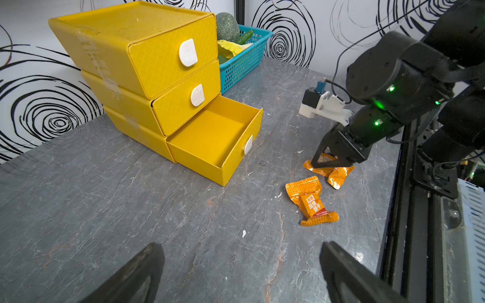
Input: State whether the fingertips appear to the right or left of the yellow drawer at pixel (123, 41) in the image.
Output: right
Input: To come in line with the gripper, should the top white tab handle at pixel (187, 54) be moved right or left in this photo?
Output: right
